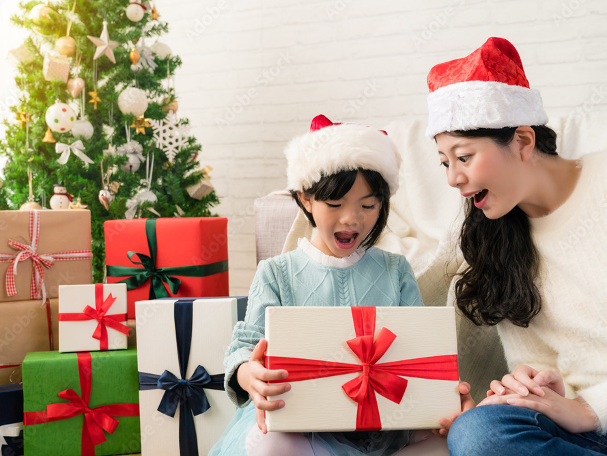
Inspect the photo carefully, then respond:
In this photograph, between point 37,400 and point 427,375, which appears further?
point 37,400

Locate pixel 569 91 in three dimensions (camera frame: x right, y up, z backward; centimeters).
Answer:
(111, 57, -219)

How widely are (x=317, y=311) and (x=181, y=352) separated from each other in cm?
59

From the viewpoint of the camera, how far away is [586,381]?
1062 millimetres

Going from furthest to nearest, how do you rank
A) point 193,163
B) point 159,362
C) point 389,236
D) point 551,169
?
point 193,163 → point 389,236 → point 159,362 → point 551,169

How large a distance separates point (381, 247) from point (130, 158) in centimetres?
107

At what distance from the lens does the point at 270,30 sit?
2.62 metres

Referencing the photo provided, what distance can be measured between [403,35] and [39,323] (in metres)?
1.92

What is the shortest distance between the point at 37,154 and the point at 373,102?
1474mm

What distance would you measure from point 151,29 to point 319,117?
1260 mm

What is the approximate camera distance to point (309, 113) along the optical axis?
259 centimetres

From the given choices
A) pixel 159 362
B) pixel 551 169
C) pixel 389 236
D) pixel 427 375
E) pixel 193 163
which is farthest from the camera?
pixel 193 163

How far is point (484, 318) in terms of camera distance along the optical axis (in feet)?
3.93

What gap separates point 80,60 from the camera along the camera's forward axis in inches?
79.7

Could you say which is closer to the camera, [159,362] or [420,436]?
[420,436]

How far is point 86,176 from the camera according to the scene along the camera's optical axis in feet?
6.74

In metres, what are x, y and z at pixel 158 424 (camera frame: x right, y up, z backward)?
(-0.38, -0.51, -1.35)

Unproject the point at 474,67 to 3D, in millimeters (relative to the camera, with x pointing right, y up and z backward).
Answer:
(342, 321, -1043)

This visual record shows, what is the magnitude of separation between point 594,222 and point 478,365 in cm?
53

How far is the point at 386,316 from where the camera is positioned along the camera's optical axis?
3.00 feet

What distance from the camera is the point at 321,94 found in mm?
2559

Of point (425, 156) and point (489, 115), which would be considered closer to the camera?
point (489, 115)

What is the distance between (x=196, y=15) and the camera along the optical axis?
9.08 feet
